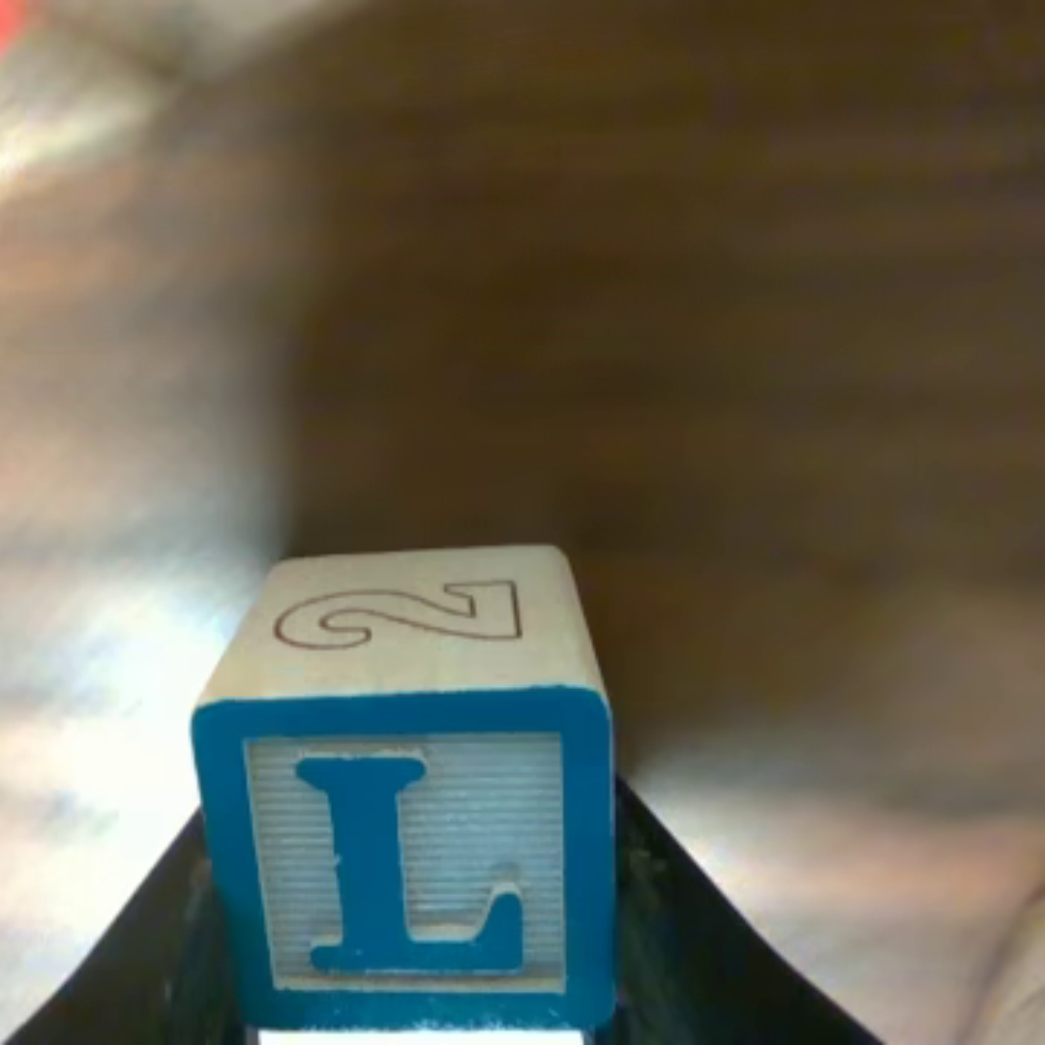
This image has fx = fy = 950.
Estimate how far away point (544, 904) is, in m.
0.071
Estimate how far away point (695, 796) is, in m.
0.100
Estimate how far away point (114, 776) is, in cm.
10.7
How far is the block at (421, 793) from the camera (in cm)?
7.0
